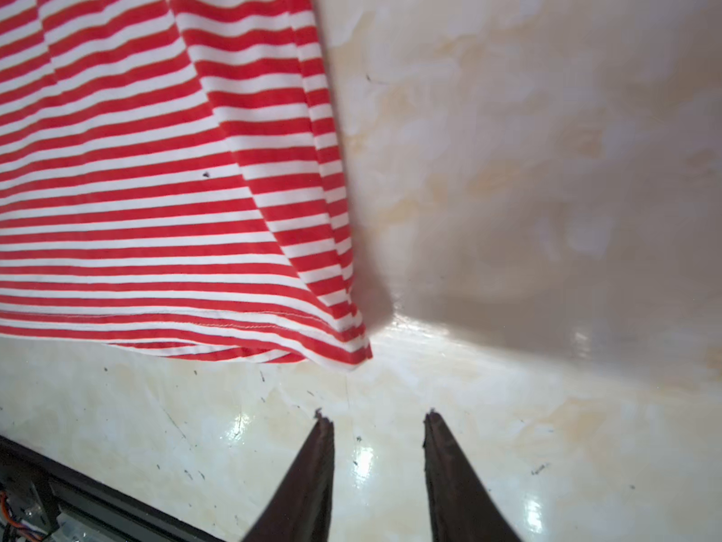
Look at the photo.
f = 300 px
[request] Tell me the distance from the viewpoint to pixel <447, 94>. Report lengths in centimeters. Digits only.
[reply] 10
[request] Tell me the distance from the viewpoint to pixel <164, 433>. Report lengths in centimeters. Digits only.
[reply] 23
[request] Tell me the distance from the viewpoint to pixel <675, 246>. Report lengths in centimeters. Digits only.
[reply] 9
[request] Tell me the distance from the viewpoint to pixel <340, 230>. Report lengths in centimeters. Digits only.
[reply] 12
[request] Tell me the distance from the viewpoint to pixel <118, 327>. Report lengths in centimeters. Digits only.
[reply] 20
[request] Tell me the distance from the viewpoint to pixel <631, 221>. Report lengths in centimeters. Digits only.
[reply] 9
